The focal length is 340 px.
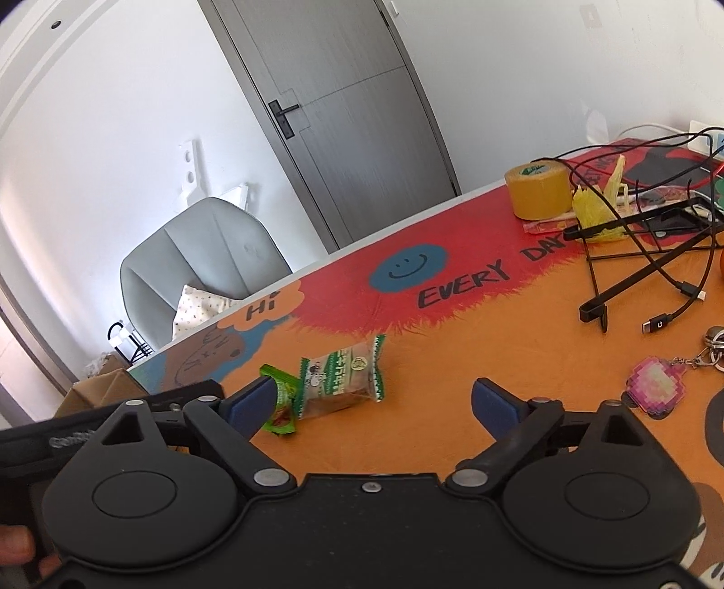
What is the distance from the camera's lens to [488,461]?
0.203ft

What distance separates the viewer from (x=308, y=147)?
1.696 m

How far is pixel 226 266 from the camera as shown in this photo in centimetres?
92.9

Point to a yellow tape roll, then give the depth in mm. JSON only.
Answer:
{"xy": [539, 188], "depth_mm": 333}

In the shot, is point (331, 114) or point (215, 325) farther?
point (331, 114)

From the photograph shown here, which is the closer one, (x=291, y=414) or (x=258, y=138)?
(x=291, y=414)

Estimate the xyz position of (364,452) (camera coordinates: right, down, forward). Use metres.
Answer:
(-0.005, 0.107, 0.219)

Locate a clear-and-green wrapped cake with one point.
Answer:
[342,379]

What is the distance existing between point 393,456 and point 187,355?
1.274 ft

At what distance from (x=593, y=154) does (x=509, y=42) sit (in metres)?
0.564

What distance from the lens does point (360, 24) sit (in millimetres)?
1378

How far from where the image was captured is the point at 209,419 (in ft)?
0.251

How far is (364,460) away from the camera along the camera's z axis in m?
0.213

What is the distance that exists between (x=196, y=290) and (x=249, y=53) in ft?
4.557

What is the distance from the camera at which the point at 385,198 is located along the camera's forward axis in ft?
6.300

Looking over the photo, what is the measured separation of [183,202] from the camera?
160.7 cm

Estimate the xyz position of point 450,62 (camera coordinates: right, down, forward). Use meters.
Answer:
(0.328, -0.989, 1.138)

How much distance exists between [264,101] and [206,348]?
158.7 cm

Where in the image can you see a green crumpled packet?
(282, 399)

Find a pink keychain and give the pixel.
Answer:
[656, 390]

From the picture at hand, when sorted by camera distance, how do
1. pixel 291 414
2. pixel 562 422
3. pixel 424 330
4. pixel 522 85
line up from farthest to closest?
pixel 522 85 → pixel 424 330 → pixel 291 414 → pixel 562 422
